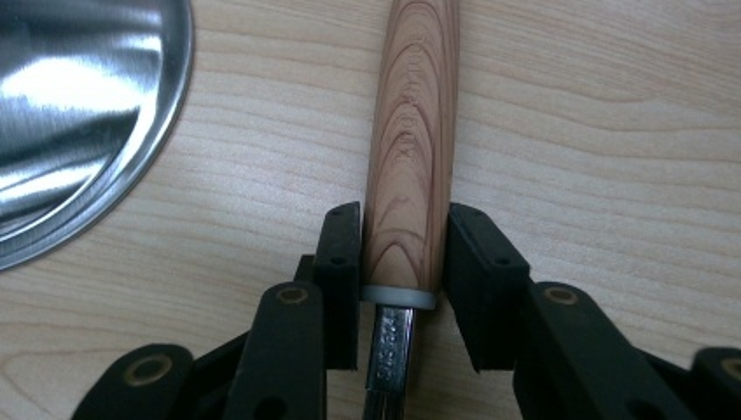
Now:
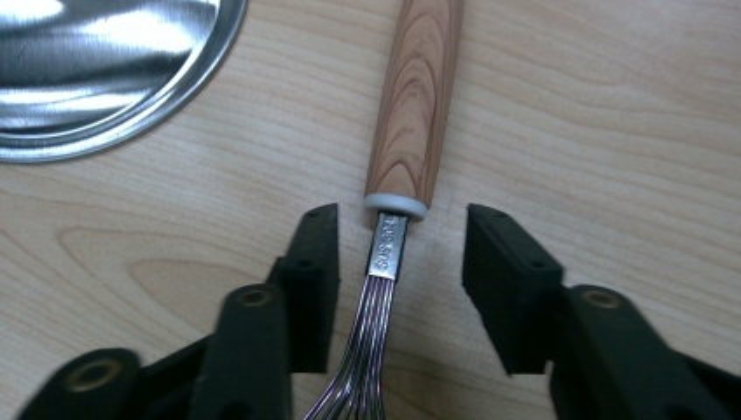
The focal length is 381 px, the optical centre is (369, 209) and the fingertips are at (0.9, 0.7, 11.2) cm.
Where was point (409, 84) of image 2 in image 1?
[399, 139]
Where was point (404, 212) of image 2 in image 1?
[406, 305]
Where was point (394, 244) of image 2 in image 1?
[398, 343]
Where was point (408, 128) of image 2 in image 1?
[401, 198]
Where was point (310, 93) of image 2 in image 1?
[280, 156]
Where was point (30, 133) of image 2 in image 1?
out of view
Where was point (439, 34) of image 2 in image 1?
[431, 68]
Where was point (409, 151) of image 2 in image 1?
[405, 227]
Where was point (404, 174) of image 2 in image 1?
[401, 258]
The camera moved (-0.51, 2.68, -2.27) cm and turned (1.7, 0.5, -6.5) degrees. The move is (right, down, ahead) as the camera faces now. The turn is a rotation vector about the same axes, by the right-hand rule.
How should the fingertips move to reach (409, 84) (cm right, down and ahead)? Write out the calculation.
Same point in image 1: (399, 139)
Lens distortion: small
Corrected for the turn = (399, 139) rotated by (-1.7, -0.5, 6.5) degrees = (403, 154)
Disparity in y = 154 - 84 = 70 px
Pixels from centre = 154 - 209 = -55 px
Depth = (focal length × move down - pixels from centre × move ahead) / disparity = (381 × 2.68 - (-55) × (-2.27)) / 70 = (1021.08 - 124.85) / 70 = 896.23 / 70 = 12.8 cm
Right of the camera = (x - centre x) × depth / focal length = (409 - 369) × 12.8 / 381 = 1.3 cm
Down from the camera = (y - centre y) × depth / focal length = (84 - 209) × 12.8 / 381 = -4.2 cm
From the fingertips = (right, down, depth) - fingertips = (1.3, -4.2, 12.8) - (0.9, 0.7, 11.2) = (0.4, -4.9, 1.6) cm
Would closing now pinch that exact spot? no
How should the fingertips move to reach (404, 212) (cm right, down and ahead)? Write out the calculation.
Same point in image 1: (406, 305)
Lens distortion: small
Corrected for the turn = (406, 305) rotated by (-1.7, -0.5, 6.5) degrees = (391, 320)
Disparity in y = 320 - 212 = 108 px
Pixels from centre = 320 - 209 = 111 px
Depth = (focal length × move down - pixels from centre × move ahead) / disparity = (381 × 2.68 - 111 × (-2.27)) / 108 = (1021.08 - (-251.97)) / 108 = 1273.05 / 108 = 11.8 cm
Right of the camera = (x - centre x) × depth / focal length = (404 - 369) × 11.8 / 381 = 1.1 cm
Down from the camera = (y - centre y) × depth / focal length = (212 - 209) × 11.8 / 381 = 0.1 cm
From the fingertips = (right, down, depth) - fingertips = (1.1, 0.1, 11.8) - (0.9, 0.7, 11.2) = (0.2, -0.6, 0.6) cm
Would closing now pinch that exact spot? maybe
